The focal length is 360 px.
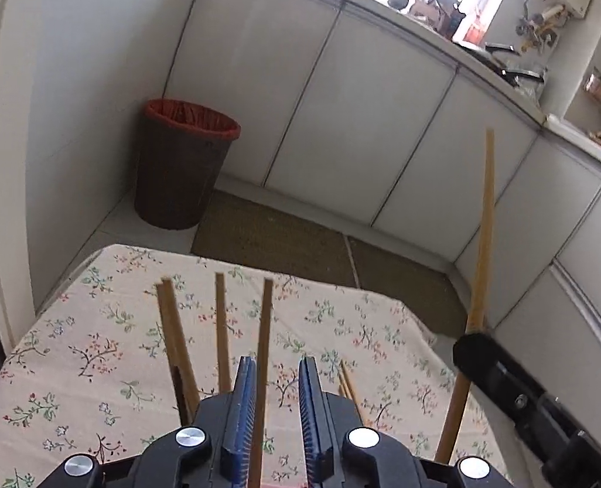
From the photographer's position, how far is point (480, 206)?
4.051 feet

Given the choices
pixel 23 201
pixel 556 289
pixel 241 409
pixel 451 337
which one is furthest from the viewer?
pixel 451 337

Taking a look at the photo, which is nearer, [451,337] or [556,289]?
[556,289]

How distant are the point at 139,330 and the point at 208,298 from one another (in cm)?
10.0

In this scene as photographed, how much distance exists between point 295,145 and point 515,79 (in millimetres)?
873

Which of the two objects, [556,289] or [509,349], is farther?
[509,349]

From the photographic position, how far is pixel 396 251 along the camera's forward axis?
53.27 inches

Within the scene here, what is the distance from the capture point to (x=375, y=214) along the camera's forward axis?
126.0cm

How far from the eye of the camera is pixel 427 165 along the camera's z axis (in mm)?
1153

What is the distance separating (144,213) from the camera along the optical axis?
0.930m

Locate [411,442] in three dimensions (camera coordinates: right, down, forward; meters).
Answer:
(0.134, 0.229, 0.364)

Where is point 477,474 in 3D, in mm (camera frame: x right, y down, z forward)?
(39, 48, 59)

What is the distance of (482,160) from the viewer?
113.8 cm

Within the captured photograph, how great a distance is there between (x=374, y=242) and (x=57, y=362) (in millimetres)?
1181

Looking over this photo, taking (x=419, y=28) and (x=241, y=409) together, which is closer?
(x=241, y=409)

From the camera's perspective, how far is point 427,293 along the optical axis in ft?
4.067

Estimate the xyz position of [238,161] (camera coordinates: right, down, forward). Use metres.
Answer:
(-0.198, -0.267, 1.137)

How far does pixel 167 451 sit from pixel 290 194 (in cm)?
116.8

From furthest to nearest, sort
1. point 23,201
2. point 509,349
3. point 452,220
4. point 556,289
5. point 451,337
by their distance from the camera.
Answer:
point 452,220 → point 451,337 → point 509,349 → point 556,289 → point 23,201

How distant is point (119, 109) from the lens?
2.314 ft

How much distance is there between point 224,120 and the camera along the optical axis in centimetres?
97.3

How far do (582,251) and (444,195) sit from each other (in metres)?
0.539

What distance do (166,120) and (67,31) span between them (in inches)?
15.95
